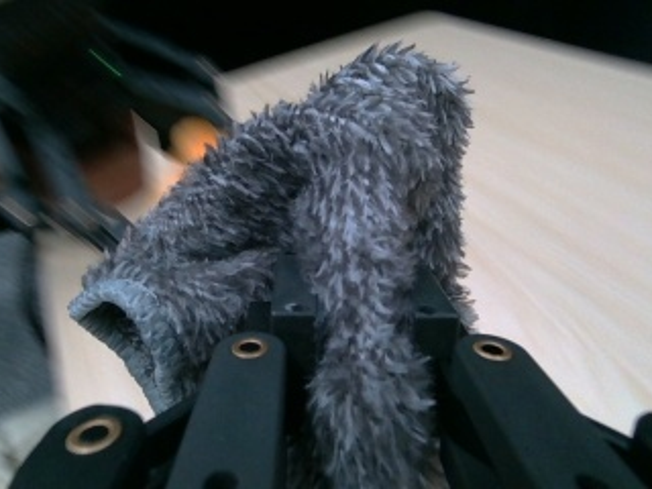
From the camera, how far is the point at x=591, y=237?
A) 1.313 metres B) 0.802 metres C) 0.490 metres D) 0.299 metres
D
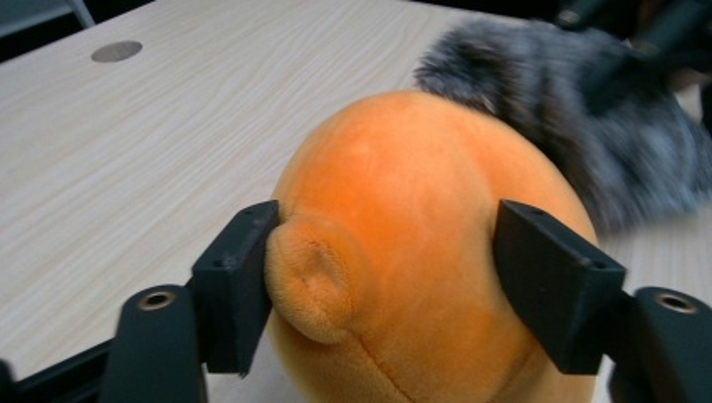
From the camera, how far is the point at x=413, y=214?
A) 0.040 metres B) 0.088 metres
B
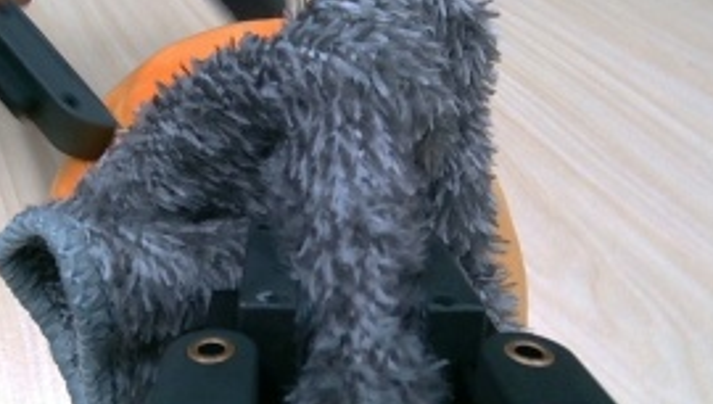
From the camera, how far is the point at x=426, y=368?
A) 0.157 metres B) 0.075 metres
B
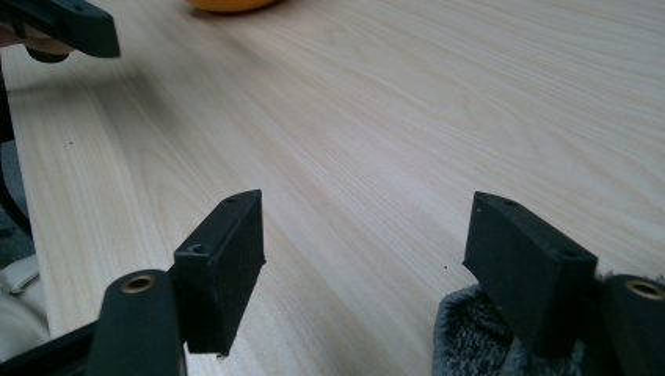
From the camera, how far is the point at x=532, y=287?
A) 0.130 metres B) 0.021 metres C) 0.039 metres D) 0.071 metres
D
